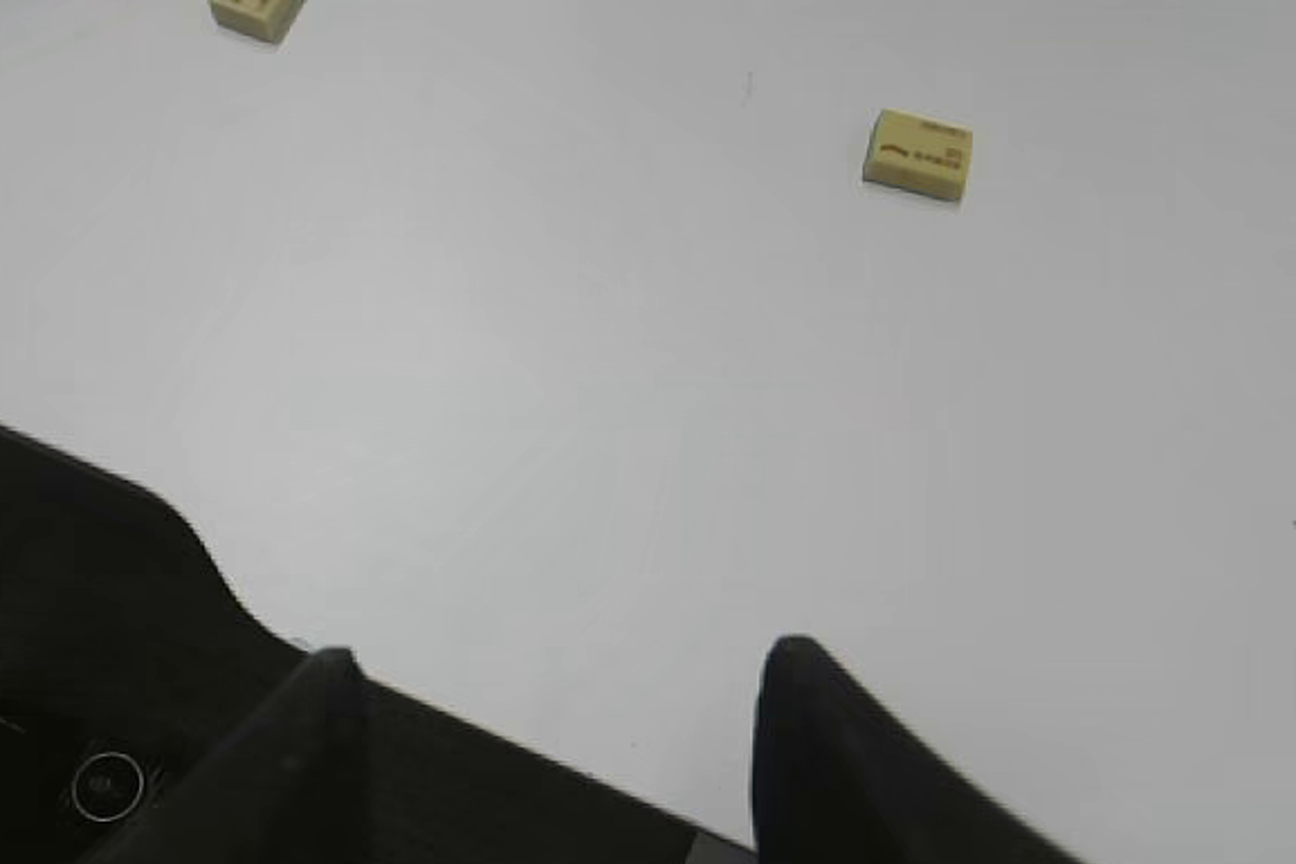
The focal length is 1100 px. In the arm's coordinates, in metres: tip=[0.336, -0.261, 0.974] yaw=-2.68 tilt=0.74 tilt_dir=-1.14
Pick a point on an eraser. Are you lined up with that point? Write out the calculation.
Eraser: at (919, 155)
Spot straight below the gripper: (526, 837)
Error right in the picture ≈ 0.123 m
Error up in the picture ≈ 0.201 m
Picture right, in the arm's axes = (cos(yaw), sin(yaw)) = (cos(-2.68), sin(-2.68)) = (-0.895, -0.445)
Picture up, in the arm's axes = (-sin(yaw), cos(yaw)) = (0.445, -0.895)
Move = error right * picture right + error up * picture up = 0.123 * (-0.895, -0.445) + 0.201 * (0.445, -0.895) = (-0.021, -0.235) m
Target = tip + move = (0.336, -0.261) + (-0.021, -0.235) = (0.315, -0.496) m
Length of the move = sqrt((-0.021)^2 + (-0.235)^2) = 0.236 m
Lined up (within 0.02 m)? 0.236 >= 0.02, so no
